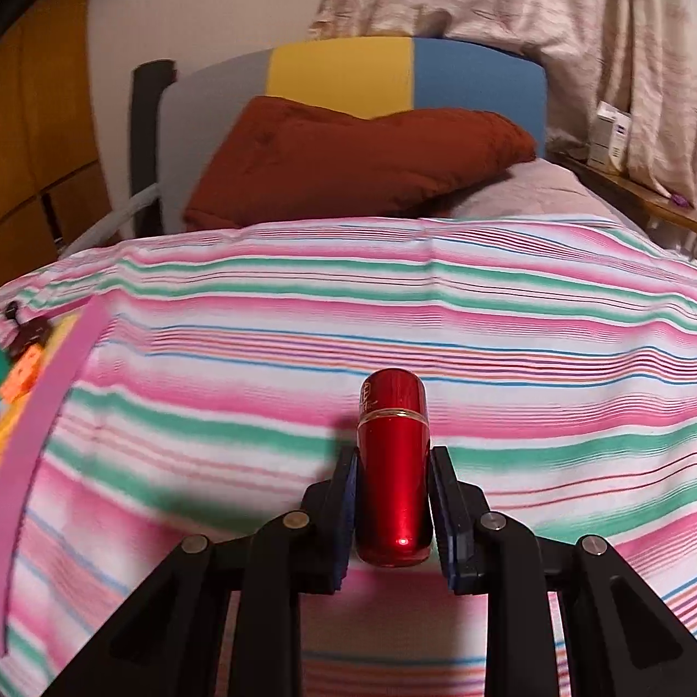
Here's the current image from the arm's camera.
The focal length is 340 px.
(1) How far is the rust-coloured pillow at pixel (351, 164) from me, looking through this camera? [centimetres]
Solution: Roughly 40.1cm.
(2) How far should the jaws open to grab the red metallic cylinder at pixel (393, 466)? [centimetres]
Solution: About 2.3cm across.
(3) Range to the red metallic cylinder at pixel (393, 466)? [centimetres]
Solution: The depth is 10.3cm.
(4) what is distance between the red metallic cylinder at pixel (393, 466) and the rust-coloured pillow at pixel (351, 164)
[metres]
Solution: About 0.432m, straight-line.
